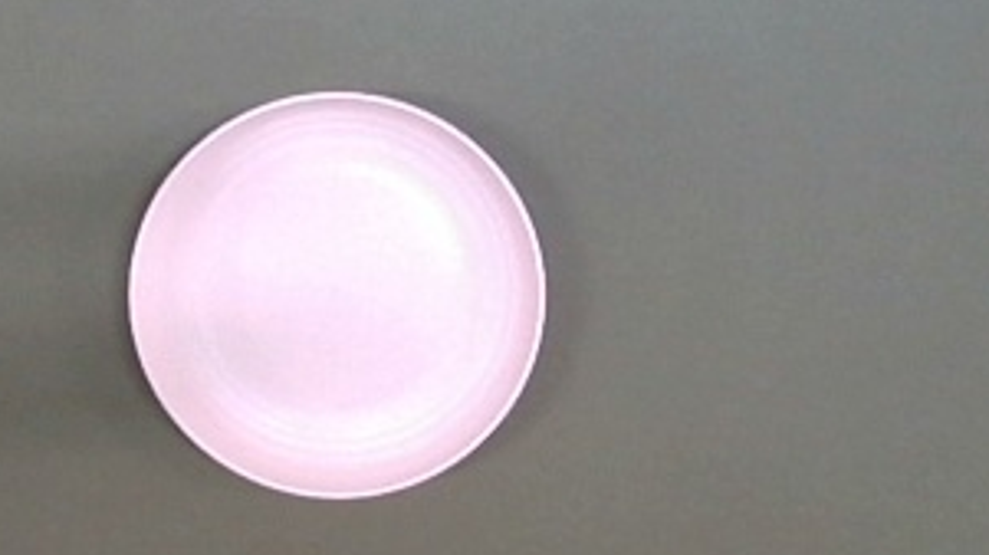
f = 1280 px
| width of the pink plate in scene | 195 millimeters |
